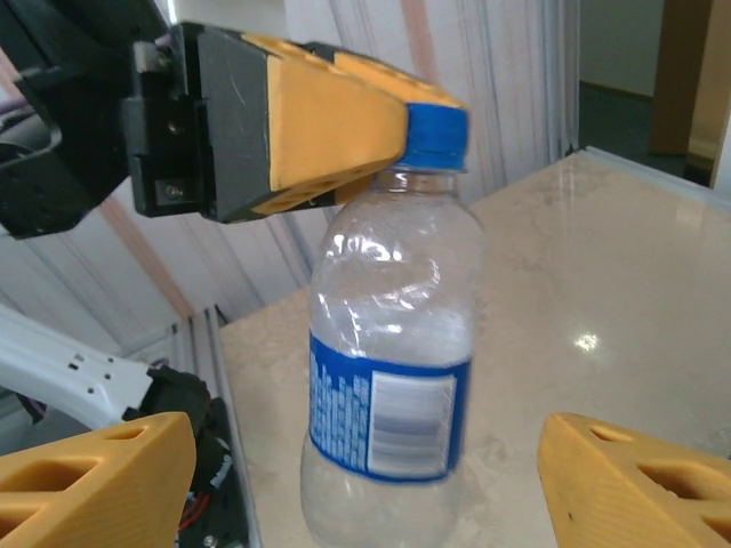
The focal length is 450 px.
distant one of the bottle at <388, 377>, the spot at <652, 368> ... the spot at <652, 368>
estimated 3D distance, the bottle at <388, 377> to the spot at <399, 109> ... 7.4 centimeters
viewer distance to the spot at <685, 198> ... 64.8 centimeters
